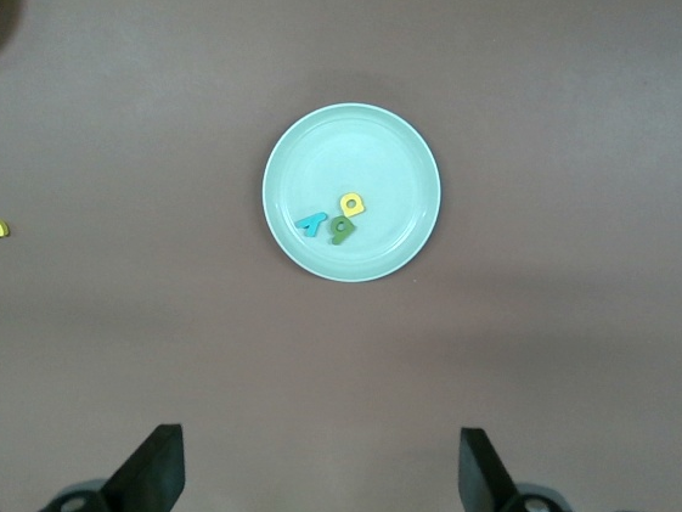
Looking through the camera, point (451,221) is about 55.6 cm away.
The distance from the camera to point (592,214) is 55.1 cm.
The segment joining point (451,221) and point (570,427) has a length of 32.2 cm.
